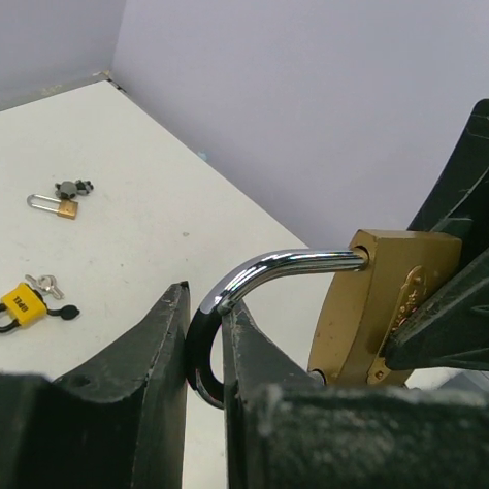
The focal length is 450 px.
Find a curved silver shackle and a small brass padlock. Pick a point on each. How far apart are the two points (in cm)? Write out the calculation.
Curved silver shackle: pixel (288, 262), depth ≈ 13.6 cm
Small brass padlock: pixel (66, 210), depth ≈ 68.1 cm
Difference in the image plane ≈ 26.6 cm
Depth difference = 68.1 − 13.6 = 54.5 cm
Straight-line distance = √(difference in the image plane² + depth difference²) = √(26.6² + 54.5²) = 60.6 cm
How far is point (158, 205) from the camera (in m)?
0.770
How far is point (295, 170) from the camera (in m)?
0.845
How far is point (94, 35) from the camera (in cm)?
87.5
